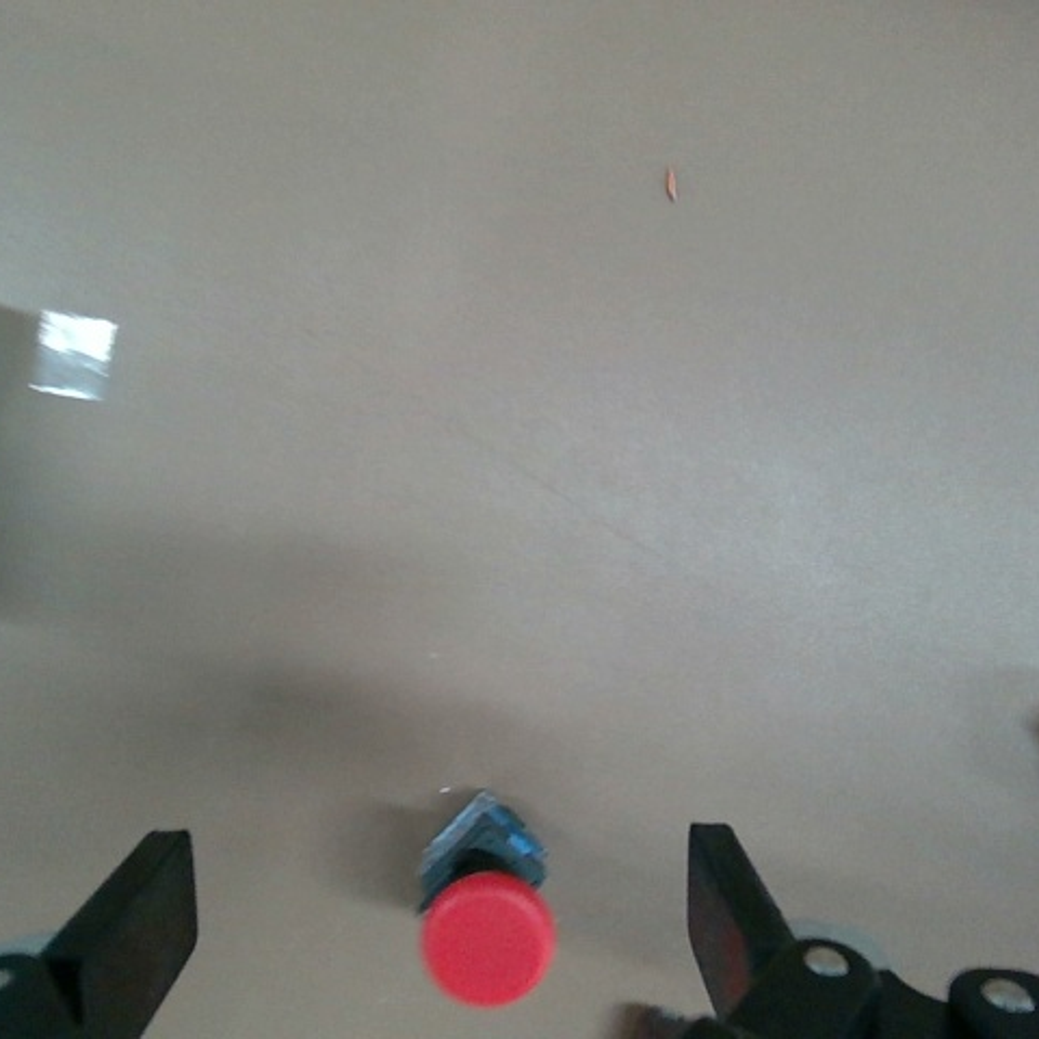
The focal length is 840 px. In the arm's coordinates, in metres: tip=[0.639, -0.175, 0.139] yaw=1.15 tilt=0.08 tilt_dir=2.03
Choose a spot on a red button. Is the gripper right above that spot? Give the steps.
Red button: pixel (488, 925)
Where the gripper would land: (450, 687)
Offset right in the picture ~ 0.011 m
Offset up in the picture ~ -0.053 m
Picture right, in the arm's axes = (cos(yaw), sin(yaw)) = (cos(1.15), sin(1.15)) = (0.408, 0.913)
Picture up, in the arm's axes = (-sin(yaw), cos(yaw)) = (-0.913, 0.408)
Move = offset right * picture right + offset up * picture up = 0.011 * (0.408, 0.913) + (-0.053) * (-0.913, 0.408) = (0.053, -0.012) m
New position = tip + move = (0.639, -0.175) + (0.053, -0.012) = (0.692, -0.187) m
Distance to move = sqrt(0.053**2 + (-0.012)**2) = 0.054 m
Lined up (within 0.02 m)? 0.054 >= 0.02, so no
